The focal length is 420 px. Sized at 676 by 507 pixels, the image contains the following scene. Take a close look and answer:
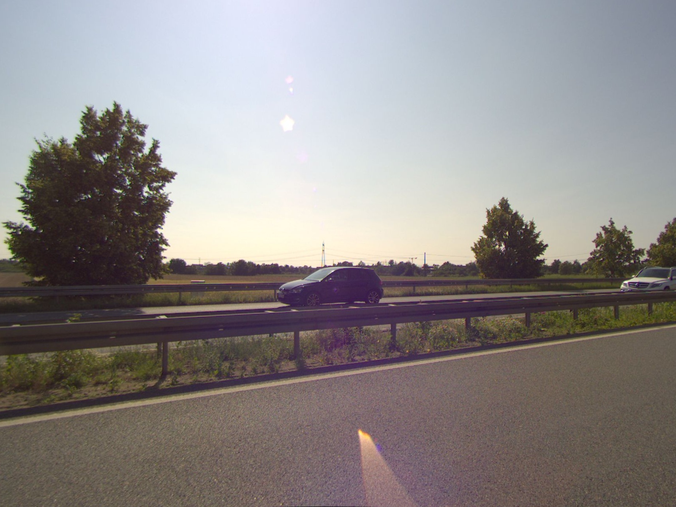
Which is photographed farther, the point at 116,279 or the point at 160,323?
the point at 116,279

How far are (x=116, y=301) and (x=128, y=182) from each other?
4826mm

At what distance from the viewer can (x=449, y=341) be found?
7.86 m

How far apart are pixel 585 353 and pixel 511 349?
1097 mm

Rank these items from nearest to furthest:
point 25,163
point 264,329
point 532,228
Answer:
point 264,329 → point 25,163 → point 532,228

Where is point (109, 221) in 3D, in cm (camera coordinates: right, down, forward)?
(-853, -113, 1535)

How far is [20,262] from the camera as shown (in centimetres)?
1691

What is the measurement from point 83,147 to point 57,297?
20.5 feet

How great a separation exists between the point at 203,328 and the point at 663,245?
57.2 m

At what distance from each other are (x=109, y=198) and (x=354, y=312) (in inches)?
609

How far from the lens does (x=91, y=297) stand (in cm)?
1446

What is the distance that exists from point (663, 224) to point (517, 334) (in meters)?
53.2

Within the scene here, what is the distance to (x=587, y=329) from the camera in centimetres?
915

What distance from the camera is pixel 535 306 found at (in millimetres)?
9447

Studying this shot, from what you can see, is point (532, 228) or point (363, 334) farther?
point (532, 228)

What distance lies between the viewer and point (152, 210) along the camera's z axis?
17.7 meters

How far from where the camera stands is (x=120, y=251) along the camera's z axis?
16170mm

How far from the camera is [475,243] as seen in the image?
34.9 metres

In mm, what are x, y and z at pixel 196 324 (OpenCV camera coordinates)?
(-1907, 918, 5560)

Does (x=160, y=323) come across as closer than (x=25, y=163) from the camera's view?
Yes

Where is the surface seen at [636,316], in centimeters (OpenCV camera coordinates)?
(816, 166, 1154)

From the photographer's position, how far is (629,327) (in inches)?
376

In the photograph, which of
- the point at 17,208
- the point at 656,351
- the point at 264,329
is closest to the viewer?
the point at 264,329
